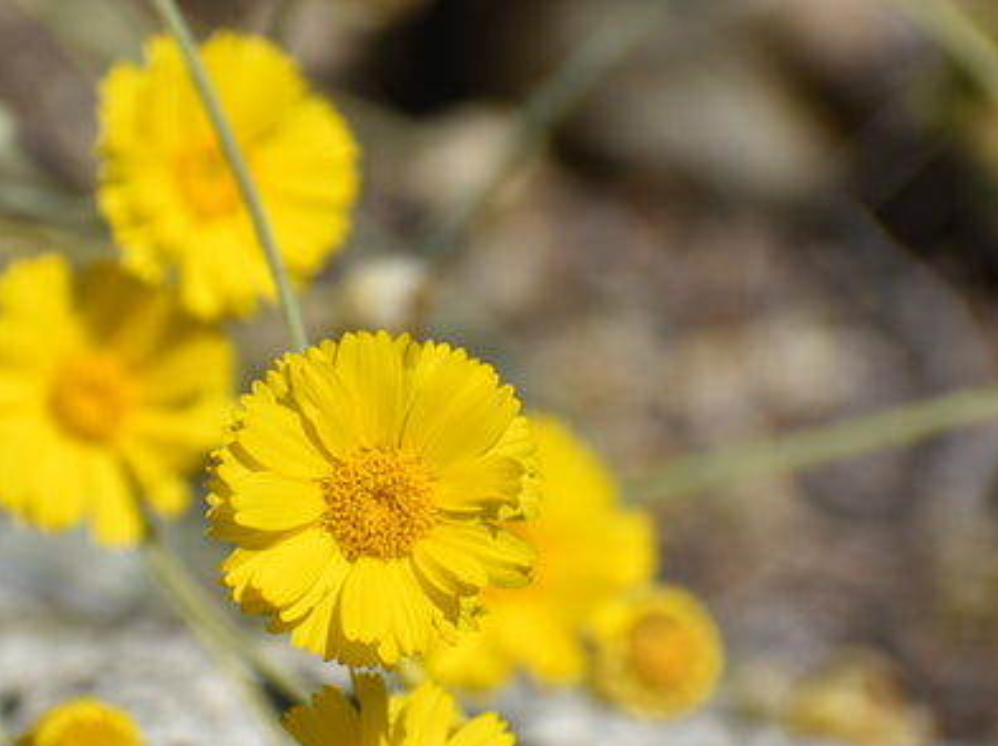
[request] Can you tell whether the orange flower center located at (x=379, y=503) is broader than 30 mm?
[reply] No
